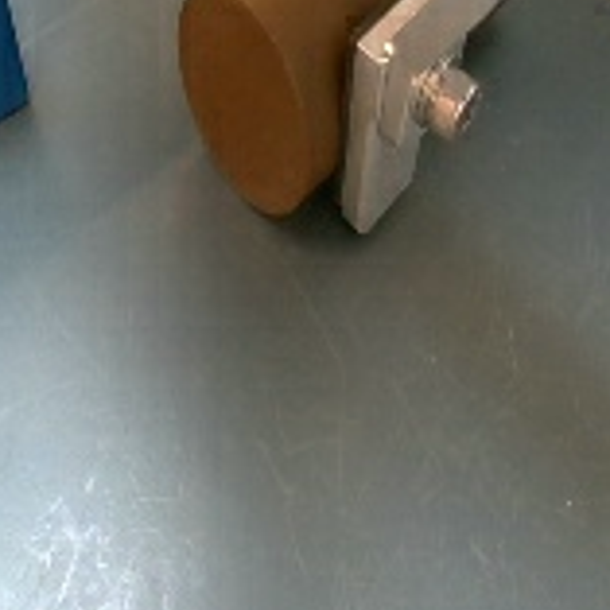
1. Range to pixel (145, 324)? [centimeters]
12.4 cm
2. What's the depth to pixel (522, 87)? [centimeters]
17.1 cm
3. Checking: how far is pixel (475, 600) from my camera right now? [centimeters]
11.1 cm
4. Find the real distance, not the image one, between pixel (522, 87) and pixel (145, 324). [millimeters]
116 mm
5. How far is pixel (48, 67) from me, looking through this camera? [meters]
0.151 m
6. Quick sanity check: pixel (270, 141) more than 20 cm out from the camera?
nope
